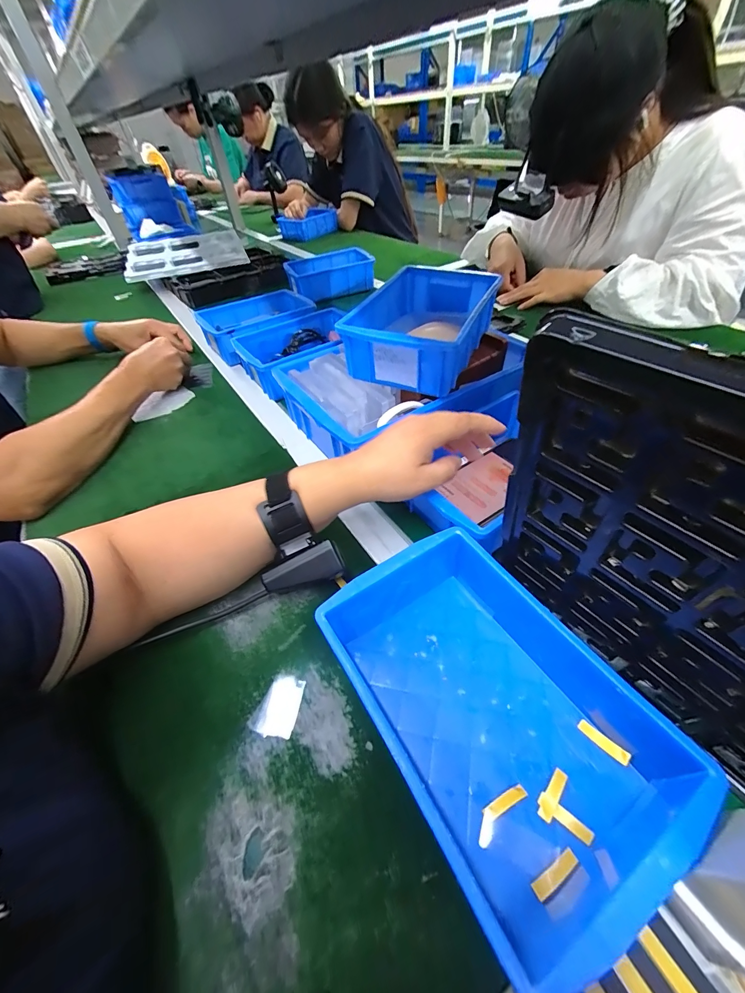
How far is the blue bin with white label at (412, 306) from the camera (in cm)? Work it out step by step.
Edges: (335, 327), (488, 327)
Physical size ≈ 18.3 cm
Size in the image = 488 − 335 = 153 px
Focal length ≈ 360 px
Depth = focal length × physical size ÷ size in the image = 360 × 18.3 ÷ 153 = 43.1 cm
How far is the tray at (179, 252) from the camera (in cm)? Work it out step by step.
Edges: (125, 264), (244, 246)
Physical size ≈ 36.8 cm
Size in the image = √((244 − 125)² + (264 − 246)²) = 120 px
Depth = focal length × physical size ÷ size in the image = 360 × 36.8 ÷ 120 = 110.4 cm
